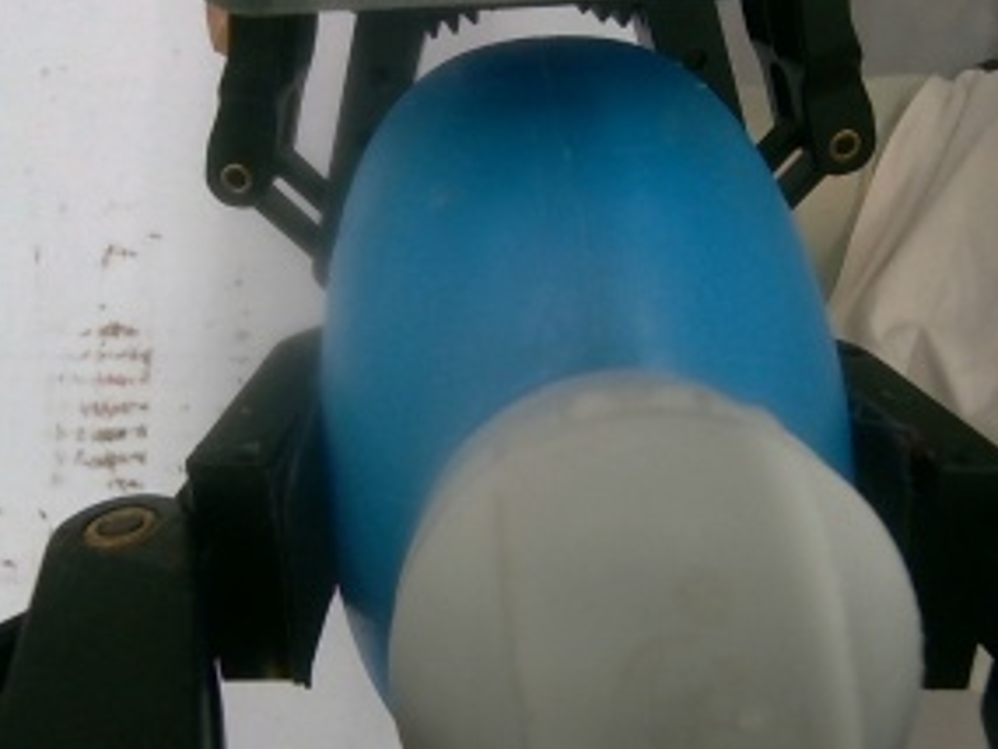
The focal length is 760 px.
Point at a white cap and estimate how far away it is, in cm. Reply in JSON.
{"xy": [656, 593], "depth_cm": 5.2}
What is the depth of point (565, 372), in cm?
6.9
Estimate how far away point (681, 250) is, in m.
0.075
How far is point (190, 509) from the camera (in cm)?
7.4
